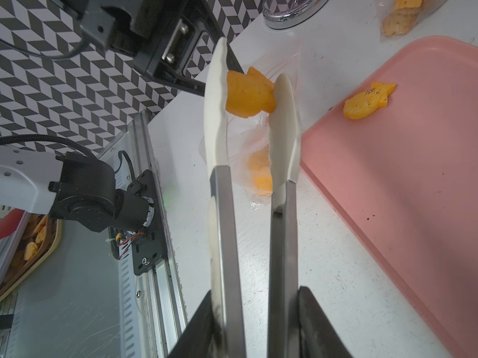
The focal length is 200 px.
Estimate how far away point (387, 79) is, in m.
0.27
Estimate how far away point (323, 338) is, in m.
0.06
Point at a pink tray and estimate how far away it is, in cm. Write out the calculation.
Pixel: (413, 170)
Opposite edges: (409, 44), (409, 301)
Size in pixels = 301 − 44 = 257 px
Physical size ≈ 29.3 cm
Depth = focal length × physical size / size in pixels = 200 × 29.3 / 257 = 22.8 cm
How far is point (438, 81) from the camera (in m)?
0.24
